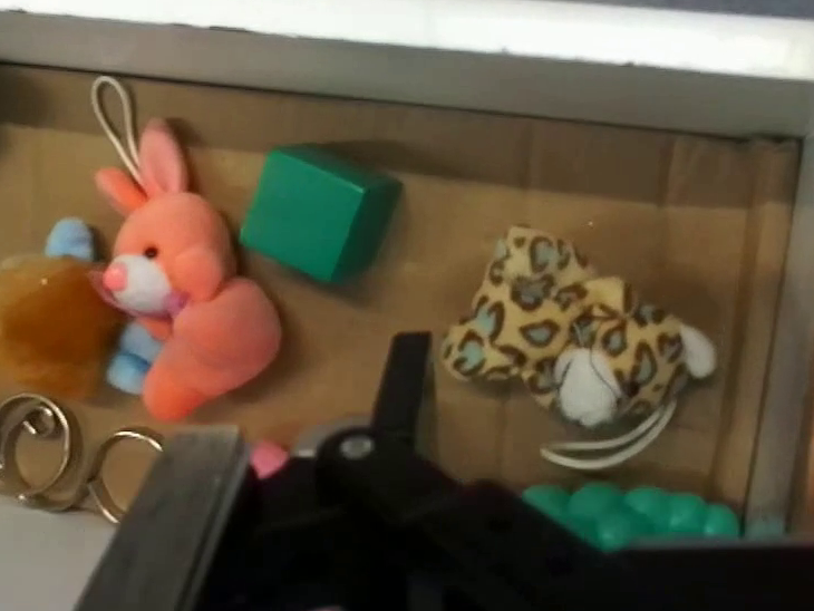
Judging by the image, how wide do you think the green block at column 325, row 202 is? Tell me briefly. -> Roughly 38 mm.
the depth at the green block at column 325, row 202? Answer in a sentence. -> That's 231 mm.
